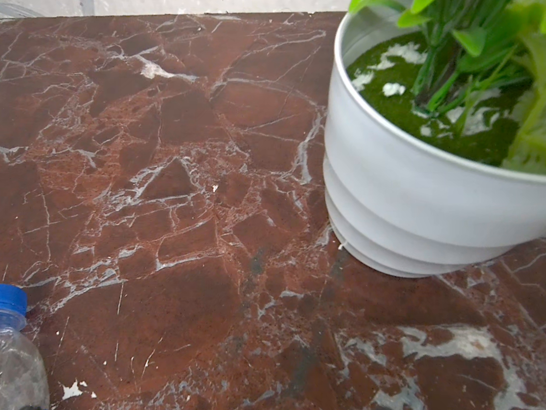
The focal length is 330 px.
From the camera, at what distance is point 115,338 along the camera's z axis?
0.192 meters

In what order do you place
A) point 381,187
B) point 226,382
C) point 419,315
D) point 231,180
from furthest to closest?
point 231,180
point 419,315
point 226,382
point 381,187

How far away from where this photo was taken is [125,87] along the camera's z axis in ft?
1.068

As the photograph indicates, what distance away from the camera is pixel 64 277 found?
0.211 meters

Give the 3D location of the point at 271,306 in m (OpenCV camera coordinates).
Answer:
(-0.002, 0.062, 0.213)

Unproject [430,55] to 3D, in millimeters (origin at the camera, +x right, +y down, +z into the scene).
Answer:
(67, -62, 173)

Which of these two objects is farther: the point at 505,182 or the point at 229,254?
the point at 229,254

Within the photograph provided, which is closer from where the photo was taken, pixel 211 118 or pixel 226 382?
pixel 226 382

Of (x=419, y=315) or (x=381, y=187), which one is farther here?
(x=419, y=315)

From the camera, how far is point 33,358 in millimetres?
168

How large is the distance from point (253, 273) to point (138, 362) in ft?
0.301

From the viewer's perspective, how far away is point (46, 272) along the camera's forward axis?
0.695 feet

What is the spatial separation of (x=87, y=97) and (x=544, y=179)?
34.7cm

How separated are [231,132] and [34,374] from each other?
22.6cm

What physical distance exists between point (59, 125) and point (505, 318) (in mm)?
373

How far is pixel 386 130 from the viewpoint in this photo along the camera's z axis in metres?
0.138

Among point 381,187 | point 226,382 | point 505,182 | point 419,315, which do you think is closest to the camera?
point 505,182

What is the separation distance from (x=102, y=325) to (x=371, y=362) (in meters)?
0.167

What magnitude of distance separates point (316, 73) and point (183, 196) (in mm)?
178

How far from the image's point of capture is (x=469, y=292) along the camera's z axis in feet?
0.757

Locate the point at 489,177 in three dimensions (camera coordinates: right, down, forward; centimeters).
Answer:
(6.9, -0.8, 12.9)

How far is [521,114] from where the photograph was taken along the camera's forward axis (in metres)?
0.162

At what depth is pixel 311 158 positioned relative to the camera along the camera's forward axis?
284 mm
